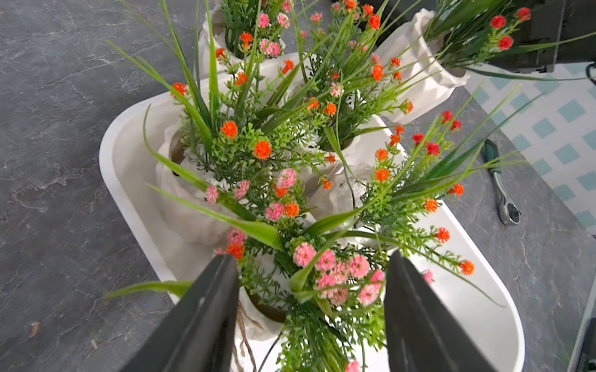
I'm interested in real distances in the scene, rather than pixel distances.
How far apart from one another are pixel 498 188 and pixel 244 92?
52.4 centimetres

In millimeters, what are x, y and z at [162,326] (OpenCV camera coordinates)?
(-29, 28, 66)

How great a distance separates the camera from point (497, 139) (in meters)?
0.624

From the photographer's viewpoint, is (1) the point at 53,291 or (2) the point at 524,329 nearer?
(1) the point at 53,291

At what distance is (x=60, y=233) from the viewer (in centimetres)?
26.0

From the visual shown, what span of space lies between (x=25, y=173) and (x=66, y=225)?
6.4 centimetres

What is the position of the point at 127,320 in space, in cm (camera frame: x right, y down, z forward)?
(-13.5, 10.0, 24.3)

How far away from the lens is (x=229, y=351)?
0.296 feet

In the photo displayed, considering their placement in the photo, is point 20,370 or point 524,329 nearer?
point 20,370

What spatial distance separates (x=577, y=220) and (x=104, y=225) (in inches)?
31.93

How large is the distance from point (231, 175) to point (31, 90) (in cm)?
29.3

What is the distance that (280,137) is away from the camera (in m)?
0.189

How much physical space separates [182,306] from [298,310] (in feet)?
0.332

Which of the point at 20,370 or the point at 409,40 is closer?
the point at 20,370

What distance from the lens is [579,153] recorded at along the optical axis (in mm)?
572

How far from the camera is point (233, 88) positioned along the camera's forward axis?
0.622ft

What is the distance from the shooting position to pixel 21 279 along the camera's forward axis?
0.761ft

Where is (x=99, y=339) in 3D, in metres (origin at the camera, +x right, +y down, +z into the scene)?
(-0.148, 0.108, 0.230)

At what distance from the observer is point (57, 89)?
333mm

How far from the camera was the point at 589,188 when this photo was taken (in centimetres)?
58.0

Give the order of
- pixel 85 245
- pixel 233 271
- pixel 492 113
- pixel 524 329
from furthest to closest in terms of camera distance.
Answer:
pixel 492 113, pixel 524 329, pixel 85 245, pixel 233 271

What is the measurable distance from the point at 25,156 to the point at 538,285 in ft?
2.144

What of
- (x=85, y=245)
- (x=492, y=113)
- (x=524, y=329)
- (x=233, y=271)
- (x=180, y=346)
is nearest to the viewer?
(x=180, y=346)
